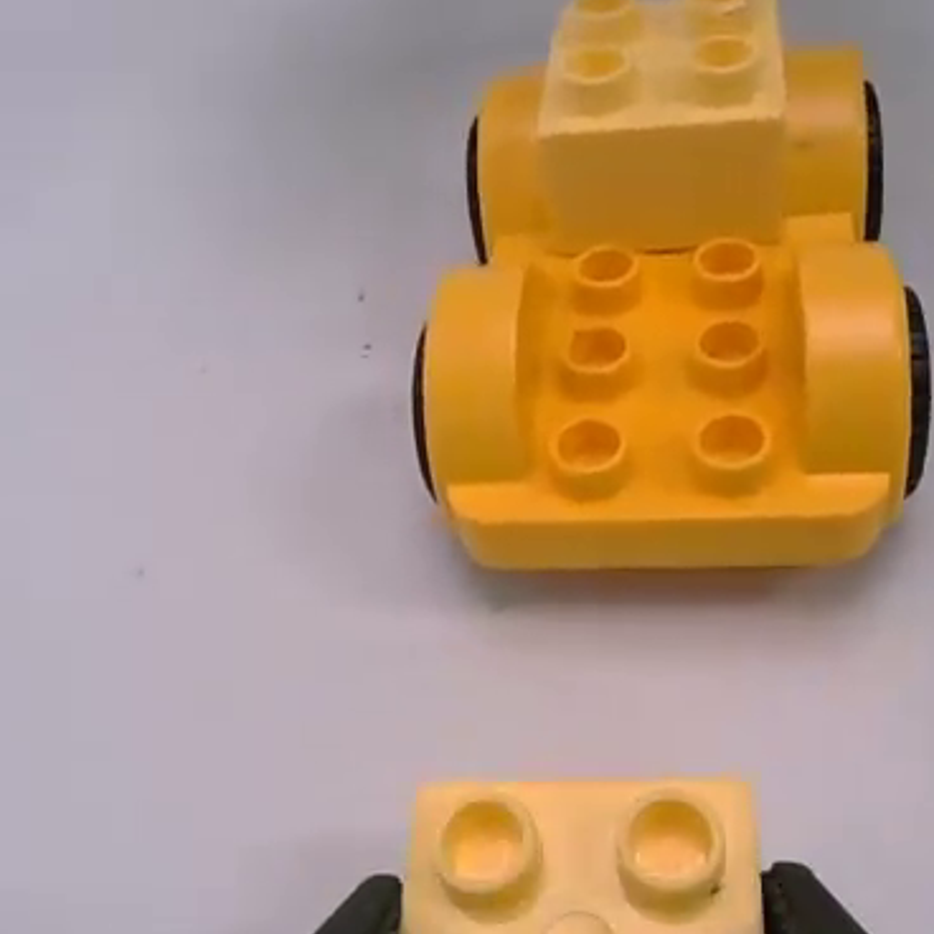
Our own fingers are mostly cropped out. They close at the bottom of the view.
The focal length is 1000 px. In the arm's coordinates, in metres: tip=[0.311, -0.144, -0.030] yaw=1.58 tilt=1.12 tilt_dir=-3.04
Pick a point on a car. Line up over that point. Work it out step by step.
Car: at (673, 529)
Where the gripper would land: (585, 927)
Gap right in the picture ≈ 0.012 m
Gap up in the picture ≈ 0.042 m
Picture right, in the arm's axes = (cos(yaw), sin(yaw)) = (cos(1.58), sin(1.58)) = (-0.009, 1.000)
Picture up, in the arm's axes = (-sin(yaw), cos(yaw)) = (-1.000, -0.009)
Move = gap right × picture right + gap up × picture up = 0.012 × (-0.009, 1.000) + 0.042 × (-1.000, -0.009) = (-0.042, 0.012) m
New position = tip + move = (0.311, -0.144) + (-0.042, 0.012) = (0.269, -0.132) m
Length of the move = √((-0.042)² + 0.012²) = 0.044 m
Lined up before moving (within 0.02 m)? 0.044 ≥ 0.02, so no
